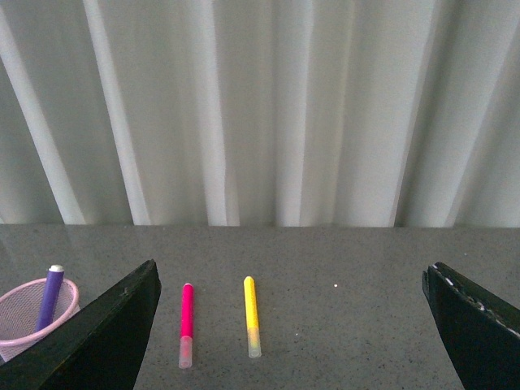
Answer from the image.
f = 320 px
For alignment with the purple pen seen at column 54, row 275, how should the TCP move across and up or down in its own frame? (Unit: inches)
9.4 to the left, then 7.3 down

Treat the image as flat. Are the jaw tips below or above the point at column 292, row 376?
above

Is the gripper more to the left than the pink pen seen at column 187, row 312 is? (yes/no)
no

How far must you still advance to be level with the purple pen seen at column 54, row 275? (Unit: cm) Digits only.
19.1

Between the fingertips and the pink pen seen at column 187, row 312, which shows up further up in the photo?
the fingertips

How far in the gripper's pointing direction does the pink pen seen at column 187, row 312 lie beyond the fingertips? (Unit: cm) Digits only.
22.9

